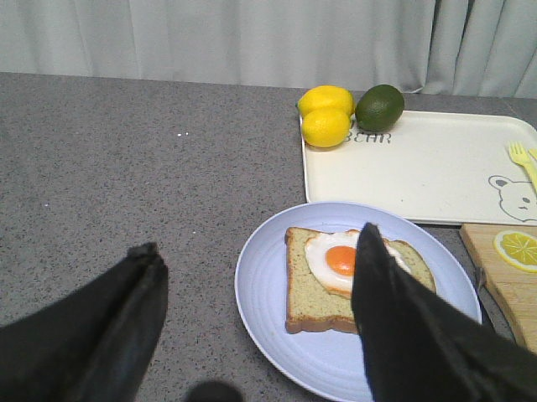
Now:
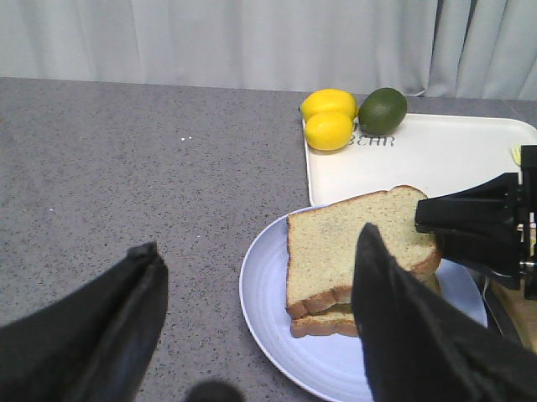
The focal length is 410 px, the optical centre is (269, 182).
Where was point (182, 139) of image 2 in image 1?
[178, 135]
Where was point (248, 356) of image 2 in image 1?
[243, 352]
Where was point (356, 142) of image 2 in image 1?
[353, 139]
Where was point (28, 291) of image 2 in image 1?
[22, 286]
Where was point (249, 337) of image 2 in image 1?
[244, 334]
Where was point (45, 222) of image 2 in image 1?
[40, 217]
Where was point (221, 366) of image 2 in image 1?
[215, 362]
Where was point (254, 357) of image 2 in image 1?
[249, 353]
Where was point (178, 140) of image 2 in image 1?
[174, 136]
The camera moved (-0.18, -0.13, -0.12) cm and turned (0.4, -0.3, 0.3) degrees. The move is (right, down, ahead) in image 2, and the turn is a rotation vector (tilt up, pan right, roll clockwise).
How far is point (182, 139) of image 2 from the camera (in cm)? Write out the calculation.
Same point in image 1: (178, 135)
Lens distortion: small
Corrected for the turn = (178, 135) rotated by (-0.4, 0.3, -0.3) degrees = (180, 138)
Disparity in x = 180 - 182 = -2 px, too small to triangulate
Depth ≈ 62.6 cm
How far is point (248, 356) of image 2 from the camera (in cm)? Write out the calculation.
Same point in image 1: (243, 352)
Lens distortion: small
Corrected for the turn = (243, 352) rotated by (-0.4, 0.3, -0.3) degrees = (246, 355)
Disparity in x = 246 - 248 = -2 px, too small to triangulate
Depth ≈ 36.1 cm
